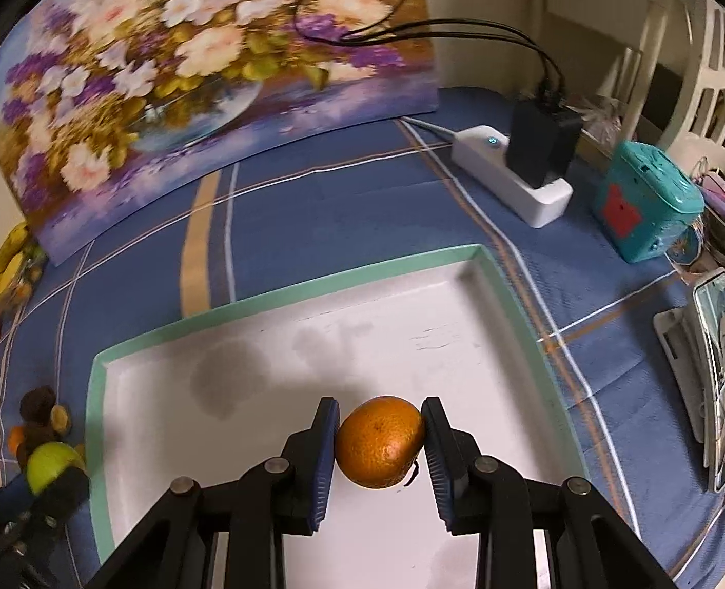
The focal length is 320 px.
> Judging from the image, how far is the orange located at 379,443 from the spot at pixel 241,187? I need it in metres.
About 0.281 m apart.
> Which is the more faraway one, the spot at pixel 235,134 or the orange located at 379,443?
Probably the spot at pixel 235,134.
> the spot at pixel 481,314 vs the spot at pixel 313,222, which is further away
the spot at pixel 313,222
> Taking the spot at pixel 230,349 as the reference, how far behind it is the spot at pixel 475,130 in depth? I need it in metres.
It's 0.065 m deeper.
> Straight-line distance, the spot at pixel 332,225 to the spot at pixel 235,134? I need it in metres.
I get 0.186 m.
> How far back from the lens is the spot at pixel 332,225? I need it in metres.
Maybe 0.240 m.
